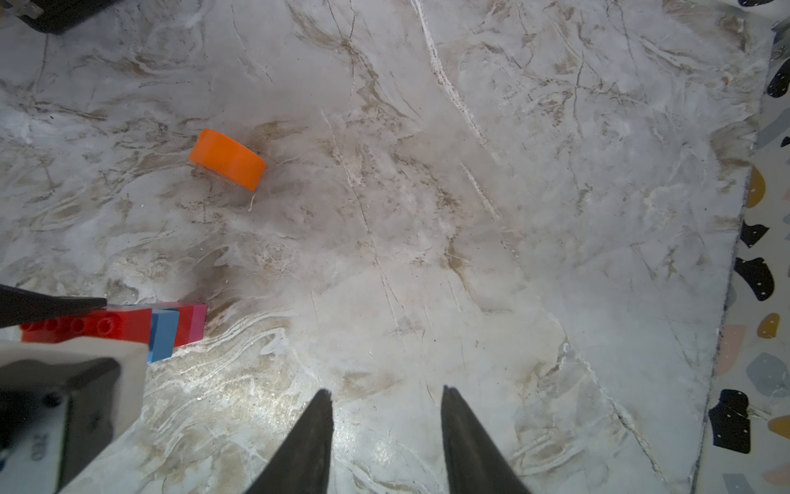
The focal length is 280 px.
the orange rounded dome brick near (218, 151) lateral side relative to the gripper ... Left.
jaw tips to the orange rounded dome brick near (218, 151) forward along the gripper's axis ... 7.8 inches.
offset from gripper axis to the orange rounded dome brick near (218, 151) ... Left by 6.2 inches, up by 1.8 inches.
